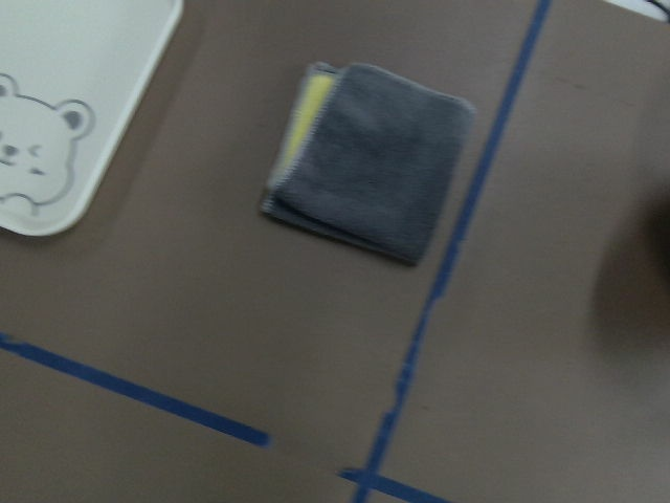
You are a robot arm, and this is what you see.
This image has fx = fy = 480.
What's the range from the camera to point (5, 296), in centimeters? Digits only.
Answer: 33.7
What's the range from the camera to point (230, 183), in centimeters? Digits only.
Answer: 35.2
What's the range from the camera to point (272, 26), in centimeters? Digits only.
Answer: 37.3
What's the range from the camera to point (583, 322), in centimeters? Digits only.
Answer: 34.2
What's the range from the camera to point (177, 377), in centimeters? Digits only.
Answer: 33.0
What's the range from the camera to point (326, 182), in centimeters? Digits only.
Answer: 33.8
